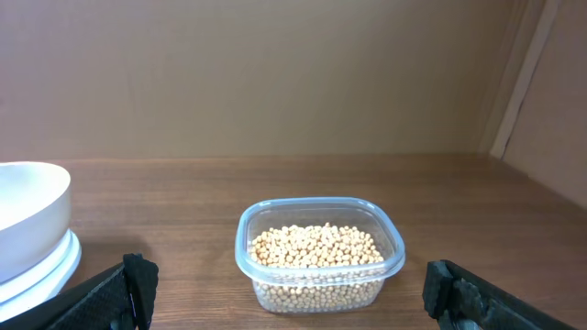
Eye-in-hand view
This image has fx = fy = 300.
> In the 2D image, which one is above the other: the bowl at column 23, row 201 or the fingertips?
the bowl at column 23, row 201
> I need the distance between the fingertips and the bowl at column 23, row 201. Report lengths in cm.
41.1 cm
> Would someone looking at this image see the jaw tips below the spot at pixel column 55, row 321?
no
